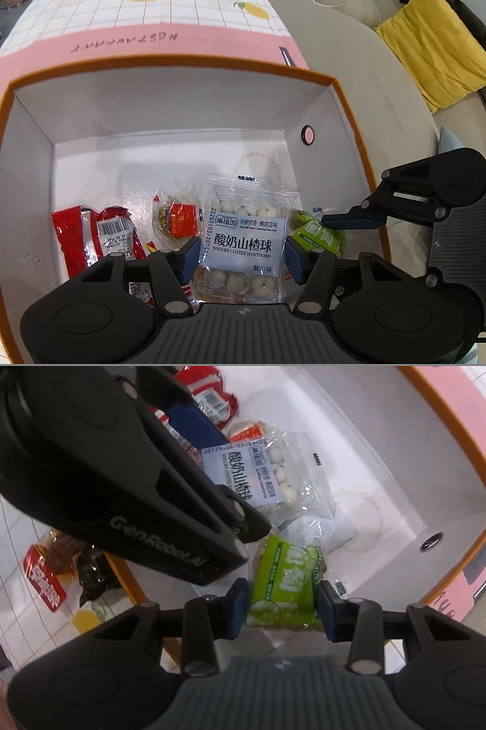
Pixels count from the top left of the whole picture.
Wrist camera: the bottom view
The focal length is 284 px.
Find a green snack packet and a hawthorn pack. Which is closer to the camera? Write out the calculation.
Green snack packet: at (284, 586), depth ≈ 13.1 cm
Hawthorn pack: at (265, 476), depth ≈ 16.5 cm
Compare the depths: 13.1 < 16.5
Closer: green snack packet
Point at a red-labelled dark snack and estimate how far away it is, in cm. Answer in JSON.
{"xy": [54, 571], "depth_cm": 19.9}
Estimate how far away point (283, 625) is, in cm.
13.1
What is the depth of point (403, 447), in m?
0.212
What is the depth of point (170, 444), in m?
0.084
